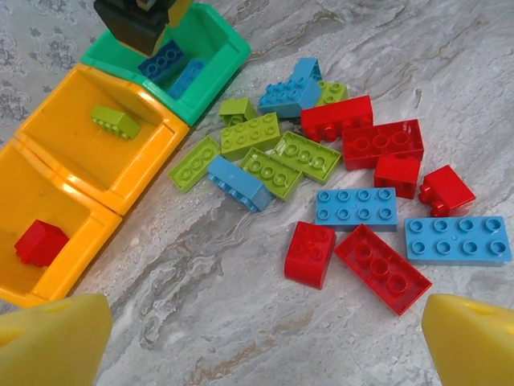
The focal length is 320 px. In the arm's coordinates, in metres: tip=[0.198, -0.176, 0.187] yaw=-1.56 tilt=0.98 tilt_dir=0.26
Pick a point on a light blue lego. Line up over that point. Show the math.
Light blue lego: at (445, 240)
Going straight down, the gripper lands at: (345, 342)
Gap right in the image ~ 0.080 m
Gap up in the image ~ 0.062 m
Image right, in the arm's axes = (cos(yaw), sin(yaw)) = (cos(-1.56), sin(-1.56)) = (0.011, -1.000)
Image up, in the arm's axes = (-sin(yaw), cos(yaw)) = (1.000, 0.011)
Move = gap right * image right + gap up * image up = 0.080 * (0.011, -1.000) + 0.062 * (1.000, 0.011) = (0.063, -0.079) m
Target = tip + move = (0.198, -0.176) + (0.063, -0.079) = (0.261, -0.255) m
Distance to move = sqrt(0.063**2 + (-0.079)**2) = 0.101 m
Lined up already (within 0.02 m)? 0.101 >= 0.02, so no
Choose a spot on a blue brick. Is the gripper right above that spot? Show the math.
Blue brick: at (343, 209)
Going straight down, the gripper lands at: (345, 342)
Gap right in the image ~ 0.013 m
Gap up in the image ~ 0.097 m
Image right, in the arm's axes = (cos(yaw), sin(yaw)) = (cos(-1.56), sin(-1.56)) = (0.011, -1.000)
Image up, in the arm's axes = (-sin(yaw), cos(yaw)) = (1.000, 0.011)
Move = gap right * image right + gap up * image up = 0.013 * (0.011, -1.000) + 0.097 * (1.000, 0.011) = (0.097, -0.012) m
Target = tip + move = (0.198, -0.176) + (0.097, -0.012) = (0.295, -0.188) m
Distance to move = sqrt(0.097**2 + (-0.012)**2) = 0.098 m
Lined up (within 0.02 m)? 0.098 >= 0.02, so no
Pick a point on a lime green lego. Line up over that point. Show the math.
Lime green lego: at (281, 178)
Going straight down, the gripper lands at: (345, 342)
Gap right in the image ~ -0.043 m
Gap up in the image ~ 0.144 m
Image right, in the arm's axes = (cos(yaw), sin(yaw)) = (cos(-1.56), sin(-1.56)) = (0.011, -1.000)
Image up, in the arm's axes = (-sin(yaw), cos(yaw)) = (1.000, 0.011)
Move = gap right * image right + gap up * image up = -0.043 * (0.011, -1.000) + 0.144 * (1.000, 0.011) = (0.144, 0.045) m
Target = tip + move = (0.198, -0.176) + (0.144, 0.045) = (0.342, -0.131) m
Distance to move = sqrt(0.144**2 + 0.045**2) = 0.151 m
Lined up already (within 0.02 m)? 0.151 >= 0.02, so no
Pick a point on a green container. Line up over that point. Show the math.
Green container: at (204, 35)
Going straight down, the gripper lands at: (345, 342)
Gap right in the image ~ -0.123 m
Gap up in the image ~ 0.342 m
Image right, in the arm's axes = (cos(yaw), sin(yaw)) = (cos(-1.56), sin(-1.56)) = (0.011, -1.000)
Image up, in the arm's axes = (-sin(yaw), cos(yaw)) = (1.000, 0.011)
Move = gap right * image right + gap up * image up = -0.123 * (0.011, -1.000) + 0.342 * (1.000, 0.011) = (0.341, 0.127) m
Target = tip + move = (0.198, -0.176) + (0.341, 0.127) = (0.539, -0.049) m
Distance to move = sqrt(0.341**2 + 0.127**2) = 0.364 m
Lined up already (within 0.02 m)? 0.364 >= 0.02, so no
